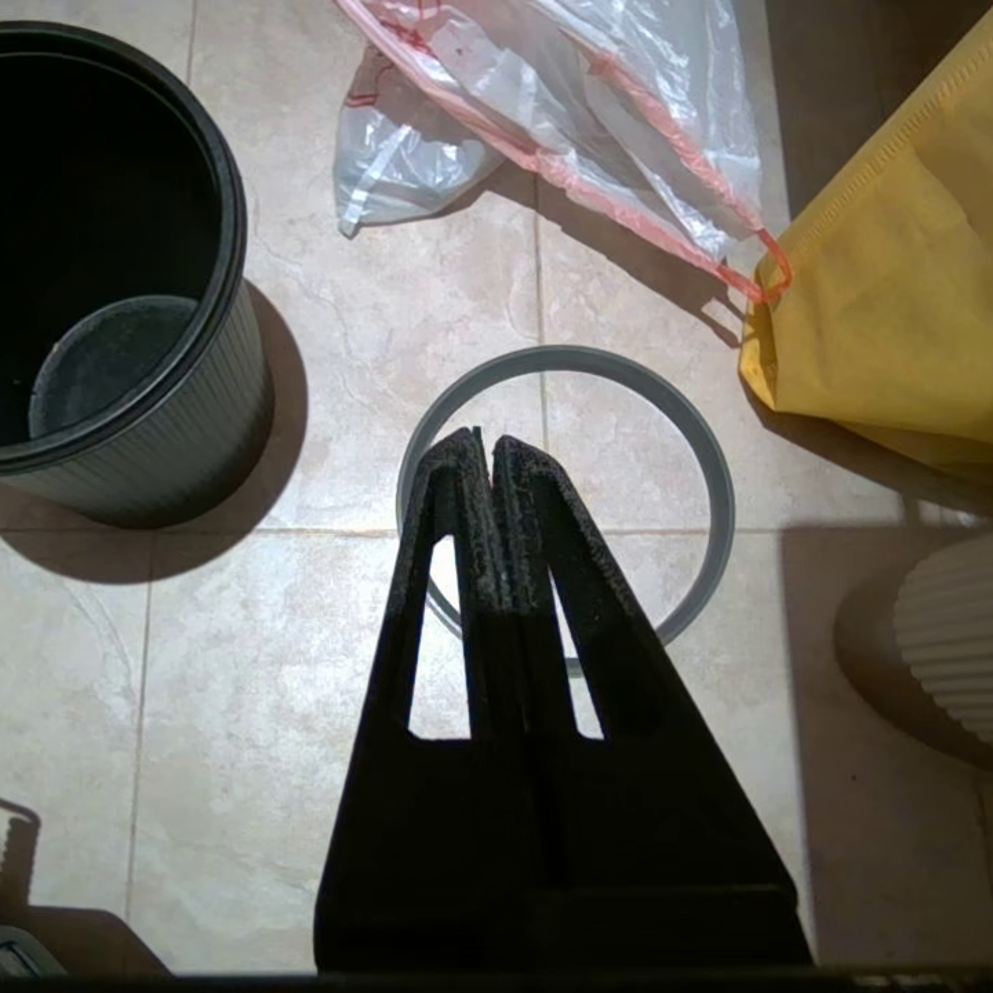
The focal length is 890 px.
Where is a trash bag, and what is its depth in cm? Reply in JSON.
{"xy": [596, 84], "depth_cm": 59.5}
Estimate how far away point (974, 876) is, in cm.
60.8
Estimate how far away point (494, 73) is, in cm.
62.1
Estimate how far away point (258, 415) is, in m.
0.629
